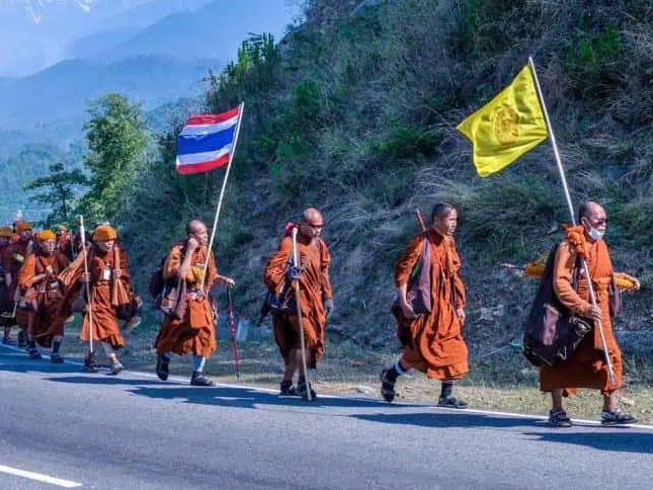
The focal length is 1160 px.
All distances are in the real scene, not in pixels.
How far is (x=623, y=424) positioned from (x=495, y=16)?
39.9 ft

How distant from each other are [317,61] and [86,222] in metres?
13.5

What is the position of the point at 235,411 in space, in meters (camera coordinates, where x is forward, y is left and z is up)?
(10.99, 0.86, -1.57)

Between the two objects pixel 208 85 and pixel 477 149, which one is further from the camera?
pixel 208 85

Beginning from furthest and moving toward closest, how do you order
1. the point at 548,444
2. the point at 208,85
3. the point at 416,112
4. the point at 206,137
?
the point at 208,85, the point at 416,112, the point at 206,137, the point at 548,444

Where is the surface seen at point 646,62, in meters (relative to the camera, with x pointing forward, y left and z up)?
(17.14, -4.63, 2.65)

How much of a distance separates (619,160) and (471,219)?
7.28 feet

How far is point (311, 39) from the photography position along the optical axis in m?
28.0

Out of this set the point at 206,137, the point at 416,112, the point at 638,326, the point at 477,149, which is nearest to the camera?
the point at 477,149

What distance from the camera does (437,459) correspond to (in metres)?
8.47

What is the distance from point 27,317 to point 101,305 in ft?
9.84

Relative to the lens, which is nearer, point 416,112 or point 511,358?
point 511,358

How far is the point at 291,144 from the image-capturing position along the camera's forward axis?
23.2m

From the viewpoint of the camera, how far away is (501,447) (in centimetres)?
887

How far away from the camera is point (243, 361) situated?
15.8m

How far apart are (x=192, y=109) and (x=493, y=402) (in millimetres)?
20090

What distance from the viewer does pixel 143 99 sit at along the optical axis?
42.4 metres

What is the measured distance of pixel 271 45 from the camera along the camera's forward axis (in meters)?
29.0

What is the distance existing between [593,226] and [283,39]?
21.2m

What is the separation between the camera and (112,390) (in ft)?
41.7

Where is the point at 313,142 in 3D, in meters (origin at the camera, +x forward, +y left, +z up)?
(23.24, 0.26, 2.05)

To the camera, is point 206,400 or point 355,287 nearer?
point 206,400

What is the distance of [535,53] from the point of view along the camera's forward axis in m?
19.4
